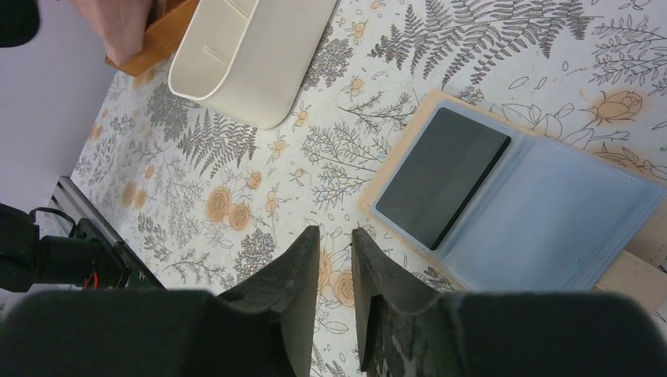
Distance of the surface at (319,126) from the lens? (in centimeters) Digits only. 31.0
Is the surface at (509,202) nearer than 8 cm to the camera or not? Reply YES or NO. NO.
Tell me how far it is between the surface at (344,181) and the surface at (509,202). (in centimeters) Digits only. 12.6
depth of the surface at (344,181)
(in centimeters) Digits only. 27.9
